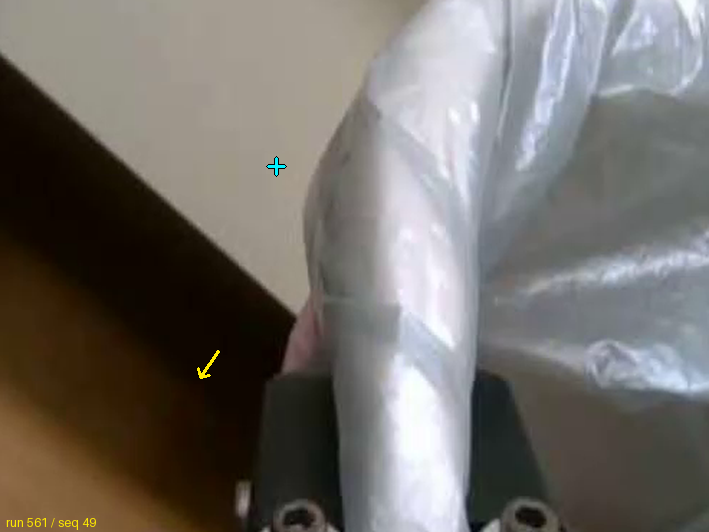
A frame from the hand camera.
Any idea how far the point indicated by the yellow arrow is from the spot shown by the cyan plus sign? 32.8cm
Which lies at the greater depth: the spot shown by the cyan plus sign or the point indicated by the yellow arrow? the point indicated by the yellow arrow
